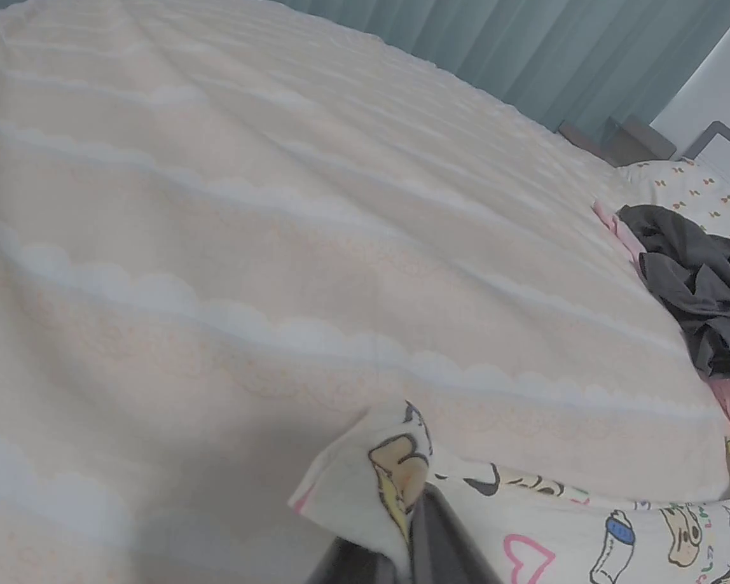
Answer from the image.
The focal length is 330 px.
**For this image, determine the depth of the point at [411, 341]. A rough figure will do.**
6 inches.

**For this image, determine the depth of the point at [444, 290]. A rough figure will do.**
7 inches.

**For this image, determine the depth of the point at [297, 152]. A rough figure will do.**
8 inches.

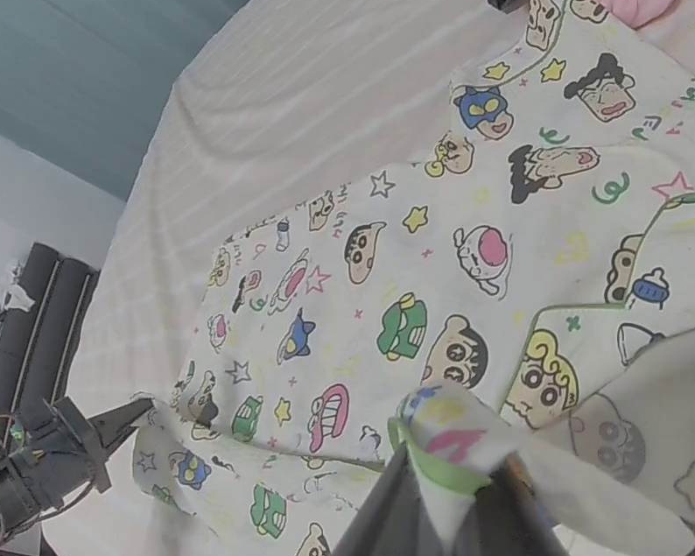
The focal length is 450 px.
**For this image, determine the depth of the point at [478, 257]. A rough figure will do.**
11 inches.

**For this image, determine the depth of the point at [497, 69]. A rough figure will do.**
13 inches.

**For this image, determine the depth of the point at [31, 15]. A rough figure will do.**
60 inches.

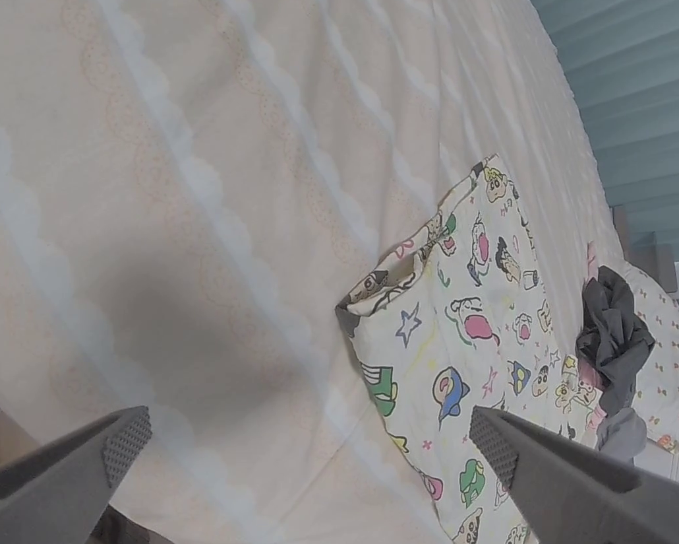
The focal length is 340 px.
**For this image, determine the depth of the point at [467, 226]. A rough figure will do.**
12 inches.

**For this image, determine the depth of the point at [403, 248]. A rough figure will do.**
9 inches.

**For this image, determine the depth of the point at [612, 143]. A rough figure will do.**
49 inches.

